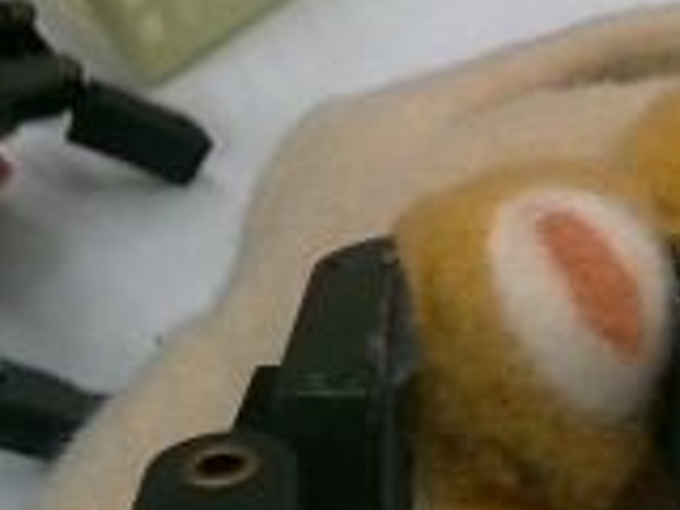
Comparing how far the point at [342, 316] and the point at [14, 316] are from the camera, the farther is the point at [14, 316].
Looking through the camera, the point at [155, 261] is about 28.8 cm away.
From the look of it, the point at [384, 410] is 7.4 cm from the camera.
In the comparison between the point at [142, 316] and the point at [393, 282], the closer to the camera is the point at [393, 282].
The camera is separated from the point at [393, 61] by 31.7 cm.
